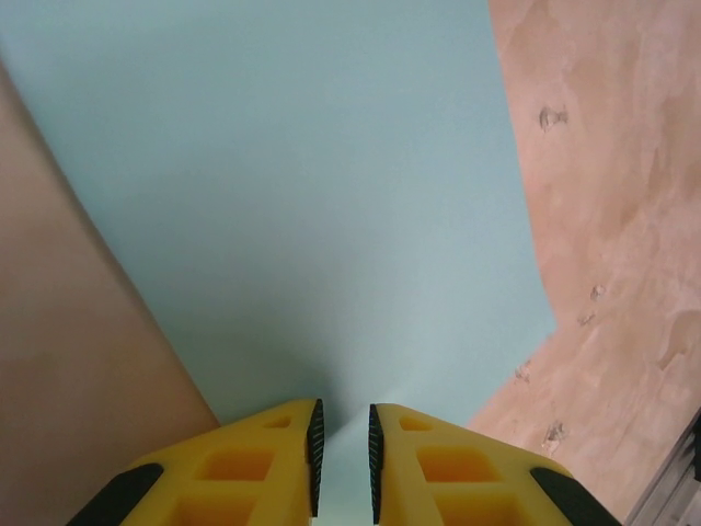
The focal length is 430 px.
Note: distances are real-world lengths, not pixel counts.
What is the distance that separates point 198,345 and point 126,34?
5.1cm

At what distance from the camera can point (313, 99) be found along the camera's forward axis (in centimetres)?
8.1

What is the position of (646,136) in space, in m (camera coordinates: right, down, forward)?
(0.112, -0.048, 0.157)

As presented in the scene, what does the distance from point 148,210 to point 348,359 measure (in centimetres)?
5.3

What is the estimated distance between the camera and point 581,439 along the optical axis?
17.3 centimetres

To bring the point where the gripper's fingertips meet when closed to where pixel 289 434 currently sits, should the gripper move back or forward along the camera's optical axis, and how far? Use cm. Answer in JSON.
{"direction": "back", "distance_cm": 2.0}

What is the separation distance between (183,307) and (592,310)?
14.7 cm

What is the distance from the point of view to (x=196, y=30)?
0.068 metres

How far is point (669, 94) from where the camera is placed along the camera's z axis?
0.530ft

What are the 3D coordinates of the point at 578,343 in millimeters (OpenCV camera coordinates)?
(86, 28, 157)

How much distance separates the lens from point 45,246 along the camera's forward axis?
62 millimetres

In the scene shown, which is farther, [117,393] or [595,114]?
[595,114]

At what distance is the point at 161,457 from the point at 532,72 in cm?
12.4

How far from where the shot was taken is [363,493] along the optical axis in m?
0.108

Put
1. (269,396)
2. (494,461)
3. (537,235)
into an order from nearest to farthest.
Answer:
(494,461) → (269,396) → (537,235)

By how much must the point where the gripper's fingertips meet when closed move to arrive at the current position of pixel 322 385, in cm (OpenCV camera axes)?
(-0.5, -0.8, 0.1)

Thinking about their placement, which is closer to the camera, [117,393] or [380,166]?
[117,393]

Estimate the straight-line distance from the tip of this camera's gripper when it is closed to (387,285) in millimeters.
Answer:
32

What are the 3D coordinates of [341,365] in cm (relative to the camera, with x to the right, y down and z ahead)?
(0.0, 2.2, 9.6)

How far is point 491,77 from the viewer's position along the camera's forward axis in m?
0.107

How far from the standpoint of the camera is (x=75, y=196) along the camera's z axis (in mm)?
63

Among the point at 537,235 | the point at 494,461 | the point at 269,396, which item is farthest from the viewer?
the point at 537,235

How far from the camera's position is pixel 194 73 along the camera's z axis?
6.9cm

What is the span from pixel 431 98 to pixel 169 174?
6.0cm

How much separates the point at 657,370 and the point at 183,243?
0.231 meters

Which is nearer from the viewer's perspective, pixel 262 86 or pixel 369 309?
pixel 262 86

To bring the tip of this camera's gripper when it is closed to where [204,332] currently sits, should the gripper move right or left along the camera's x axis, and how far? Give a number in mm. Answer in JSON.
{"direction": "left", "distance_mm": 26}
